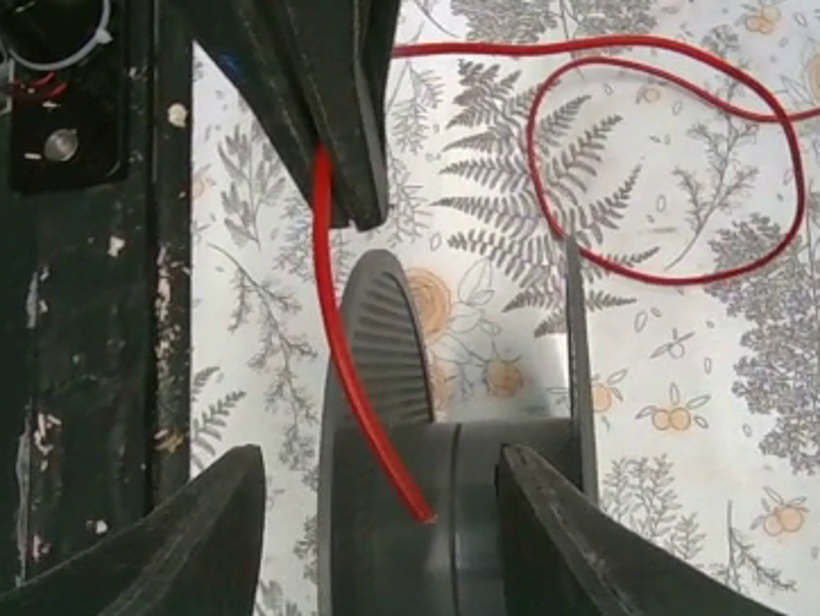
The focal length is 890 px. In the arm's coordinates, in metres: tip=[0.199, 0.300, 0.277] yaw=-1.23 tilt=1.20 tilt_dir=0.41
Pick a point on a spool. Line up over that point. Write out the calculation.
Spool: at (411, 592)
Where the gripper would land: (452, 538)
Offset right in the image ≈ -0.011 m
Offset up in the image ≈ -0.014 m
Image right, in the arm's axes = (cos(yaw), sin(yaw)) = (cos(-1.23), sin(-1.23)) = (0.334, -0.942)
Image up, in the arm's axes = (-sin(yaw), cos(yaw)) = (0.942, 0.334)
Move = offset right * image right + offset up * image up = -0.011 * (0.334, -0.942) + (-0.014) * (0.942, 0.334) = (-0.017, 0.006) m
Target = tip + move = (0.199, 0.300) + (-0.017, 0.006) = (0.182, 0.306) m
Distance to move = sqrt((-0.017)^2 + 0.006^2) = 0.018 m
Lined up to begin with (within 0.02 m)? 0.018 < 0.02, so yes
